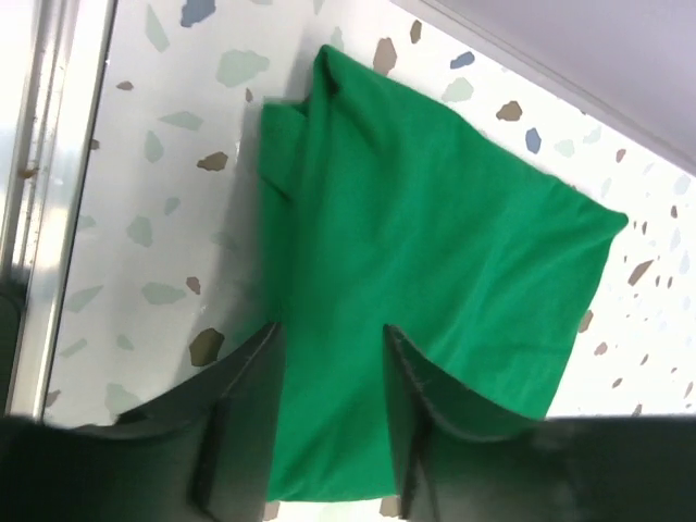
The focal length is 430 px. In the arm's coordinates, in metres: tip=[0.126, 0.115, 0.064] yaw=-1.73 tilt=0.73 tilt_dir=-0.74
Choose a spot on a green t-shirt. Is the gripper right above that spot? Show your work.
Green t-shirt: pixel (402, 220)
Going straight down, the gripper lands at: (296, 302)
Error right in the picture ≈ 0.050 m
Error up in the picture ≈ 0.032 m
Picture right, in the arm's axes = (cos(yaw), sin(yaw)) = (cos(-1.73), sin(-1.73)) = (-0.159, -0.987)
Picture up, in the arm's axes = (-sin(yaw), cos(yaw)) = (0.987, -0.159)
Move = error right * picture right + error up * picture up = 0.050 * (-0.159, -0.987) + 0.032 * (0.987, -0.159) = (0.024, -0.054) m
Goal = tip + move = (0.126, 0.115) + (0.024, -0.054) = (0.150, 0.061) m
Distance to move = sqrt(0.024^2 + (-0.054)^2) = 0.059 m
Lined up (within 0.02 m)? 0.059 >= 0.02, so no
